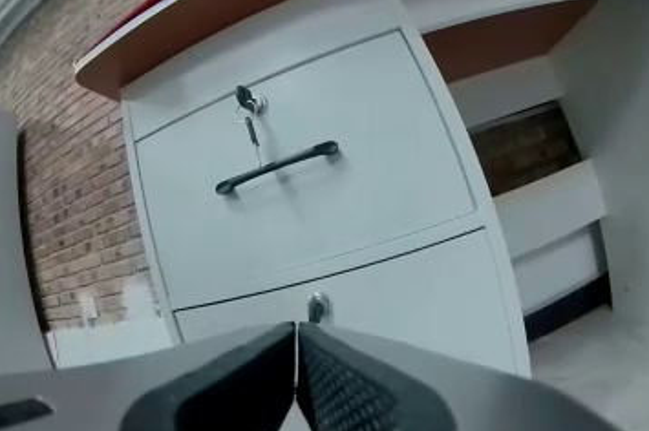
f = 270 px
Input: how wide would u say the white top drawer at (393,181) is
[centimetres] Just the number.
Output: 18
